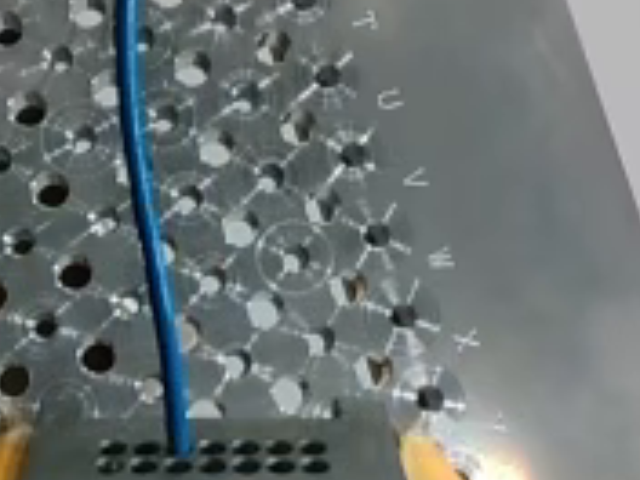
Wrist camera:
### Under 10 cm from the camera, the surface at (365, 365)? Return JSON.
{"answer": false}

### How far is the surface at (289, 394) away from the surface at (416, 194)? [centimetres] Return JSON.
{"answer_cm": 6}

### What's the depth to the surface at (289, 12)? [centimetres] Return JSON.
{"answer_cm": 27}

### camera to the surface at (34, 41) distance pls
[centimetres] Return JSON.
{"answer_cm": 25}

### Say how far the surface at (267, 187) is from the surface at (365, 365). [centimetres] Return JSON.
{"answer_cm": 5}

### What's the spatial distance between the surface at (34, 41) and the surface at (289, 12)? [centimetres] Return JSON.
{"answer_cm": 6}

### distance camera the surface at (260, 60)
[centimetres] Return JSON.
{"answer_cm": 26}

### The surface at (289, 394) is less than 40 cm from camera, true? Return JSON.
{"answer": true}

